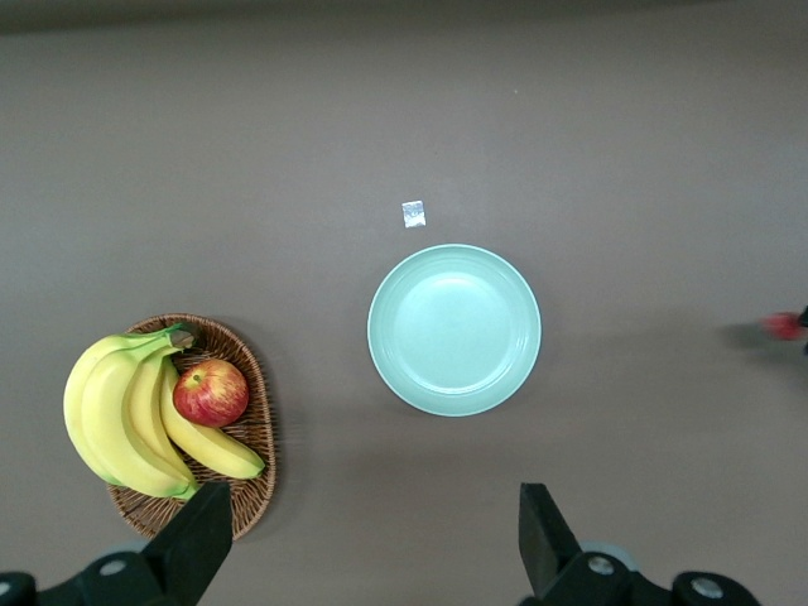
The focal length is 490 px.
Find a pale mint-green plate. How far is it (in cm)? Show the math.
Location: (452, 318)
Endpoints: (393, 391), (514, 269)
Size in the image = √((514 - 393)² + (391 - 269)²) = 172 px
Physical size ≈ 19.6 cm
Depth = focal length × physical size / size in the image = 490 × 19.6 / 172 = 55.8 cm
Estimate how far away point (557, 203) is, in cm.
57.3
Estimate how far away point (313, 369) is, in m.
0.59
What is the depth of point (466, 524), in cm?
59.0
